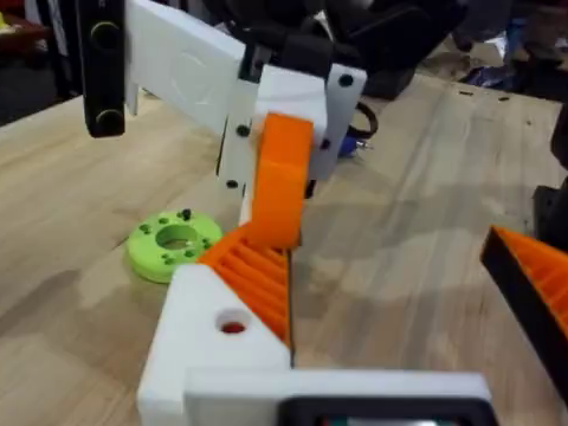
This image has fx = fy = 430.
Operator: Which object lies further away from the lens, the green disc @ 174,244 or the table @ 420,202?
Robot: The table
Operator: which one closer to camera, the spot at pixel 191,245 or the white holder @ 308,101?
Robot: The white holder @ 308,101
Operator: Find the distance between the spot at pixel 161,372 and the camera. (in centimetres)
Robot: 11.9 cm
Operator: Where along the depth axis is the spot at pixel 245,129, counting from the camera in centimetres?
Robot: 24.5 cm
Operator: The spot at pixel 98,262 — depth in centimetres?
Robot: 40.3 cm
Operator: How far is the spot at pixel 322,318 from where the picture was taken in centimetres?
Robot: 36.5 cm
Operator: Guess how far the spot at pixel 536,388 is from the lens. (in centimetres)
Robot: 32.4 cm
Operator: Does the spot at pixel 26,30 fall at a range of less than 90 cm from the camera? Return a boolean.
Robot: False
